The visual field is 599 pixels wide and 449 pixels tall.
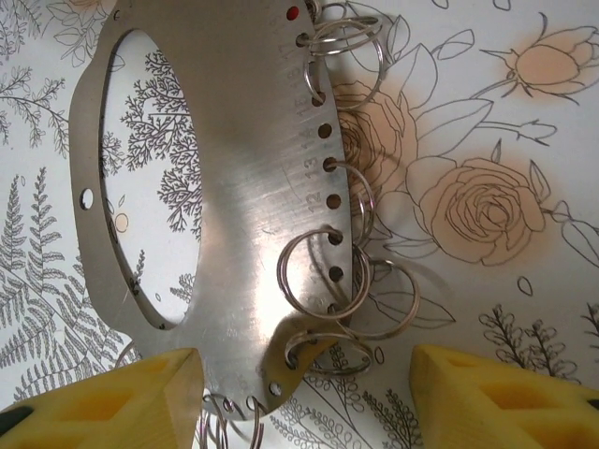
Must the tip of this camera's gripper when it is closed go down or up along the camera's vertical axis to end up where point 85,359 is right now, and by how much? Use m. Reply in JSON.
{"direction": "down", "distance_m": 0.018}

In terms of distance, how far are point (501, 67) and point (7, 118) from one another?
21.1cm

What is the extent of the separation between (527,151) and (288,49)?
2.83 inches

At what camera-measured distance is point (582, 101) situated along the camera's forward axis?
84 millimetres

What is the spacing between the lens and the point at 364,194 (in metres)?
0.103

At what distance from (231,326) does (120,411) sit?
0.049 meters

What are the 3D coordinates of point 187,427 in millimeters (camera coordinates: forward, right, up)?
(83, -26, -47)

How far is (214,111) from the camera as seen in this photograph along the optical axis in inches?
4.82

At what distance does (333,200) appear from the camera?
99 millimetres

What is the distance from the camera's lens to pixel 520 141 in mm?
89

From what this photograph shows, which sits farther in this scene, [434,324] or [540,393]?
[434,324]

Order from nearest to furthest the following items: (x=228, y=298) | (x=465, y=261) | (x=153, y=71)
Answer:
(x=465, y=261) → (x=228, y=298) → (x=153, y=71)

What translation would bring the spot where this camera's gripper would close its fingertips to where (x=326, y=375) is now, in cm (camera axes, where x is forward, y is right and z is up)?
(1.1, 0.6, -0.8)

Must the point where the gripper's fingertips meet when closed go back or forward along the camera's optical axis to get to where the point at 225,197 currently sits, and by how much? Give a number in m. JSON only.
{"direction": "forward", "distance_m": 0.024}

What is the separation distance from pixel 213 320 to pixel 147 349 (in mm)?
33

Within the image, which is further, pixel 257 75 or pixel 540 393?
pixel 257 75

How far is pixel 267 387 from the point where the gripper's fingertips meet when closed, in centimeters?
1.9

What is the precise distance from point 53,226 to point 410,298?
15.0cm

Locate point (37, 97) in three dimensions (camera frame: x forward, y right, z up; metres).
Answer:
(0.167, -0.122, 0.058)

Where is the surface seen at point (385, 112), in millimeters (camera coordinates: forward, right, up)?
(102, 23, 31)

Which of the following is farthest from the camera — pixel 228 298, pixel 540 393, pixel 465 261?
pixel 228 298

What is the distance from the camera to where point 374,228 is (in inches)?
4.00

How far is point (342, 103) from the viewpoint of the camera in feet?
0.353

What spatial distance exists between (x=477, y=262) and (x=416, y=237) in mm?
16

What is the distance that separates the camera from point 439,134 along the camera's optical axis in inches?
3.79

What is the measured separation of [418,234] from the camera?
0.097 metres

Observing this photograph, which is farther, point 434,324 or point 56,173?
point 56,173
